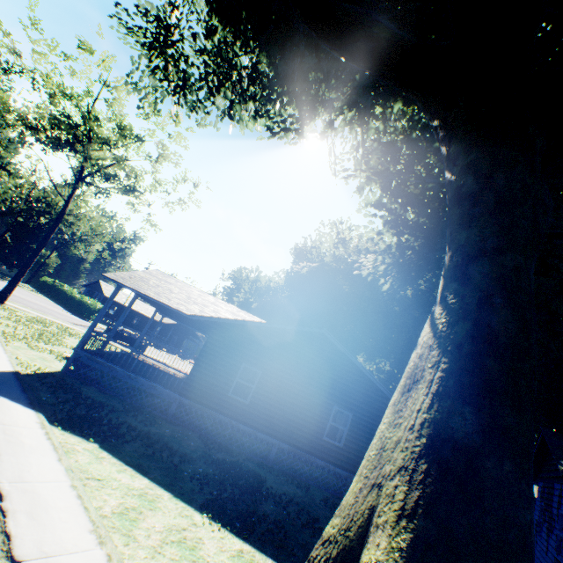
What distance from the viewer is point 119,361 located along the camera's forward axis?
48.4 feet

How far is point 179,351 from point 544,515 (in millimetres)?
55801

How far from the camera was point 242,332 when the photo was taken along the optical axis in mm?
14094

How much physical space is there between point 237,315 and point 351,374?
7455 millimetres

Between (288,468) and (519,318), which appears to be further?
(288,468)

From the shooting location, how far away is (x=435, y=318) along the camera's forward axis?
6.43 meters

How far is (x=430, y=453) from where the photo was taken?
4.70 meters

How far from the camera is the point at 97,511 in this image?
518cm

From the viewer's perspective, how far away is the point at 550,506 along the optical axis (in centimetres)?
1262

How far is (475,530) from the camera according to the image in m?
4.18

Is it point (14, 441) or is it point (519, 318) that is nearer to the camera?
point (519, 318)

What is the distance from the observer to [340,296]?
31531mm

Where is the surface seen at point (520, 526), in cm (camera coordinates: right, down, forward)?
(376, 386, 443)

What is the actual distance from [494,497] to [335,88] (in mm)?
17309

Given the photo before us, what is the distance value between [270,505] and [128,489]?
4608 mm

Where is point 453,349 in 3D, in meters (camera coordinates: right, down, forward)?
(3.39, 1.34, 5.55)

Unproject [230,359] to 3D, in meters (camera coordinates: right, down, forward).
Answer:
(-2.45, 3.78, 13.66)

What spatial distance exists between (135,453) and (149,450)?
653 millimetres

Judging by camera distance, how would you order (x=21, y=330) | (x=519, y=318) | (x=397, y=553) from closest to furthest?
(x=397, y=553), (x=519, y=318), (x=21, y=330)

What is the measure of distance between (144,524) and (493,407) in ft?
22.4

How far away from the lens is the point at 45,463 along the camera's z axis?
5.71m

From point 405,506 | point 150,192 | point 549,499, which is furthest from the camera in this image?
point 150,192

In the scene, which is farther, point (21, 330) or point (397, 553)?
point (21, 330)
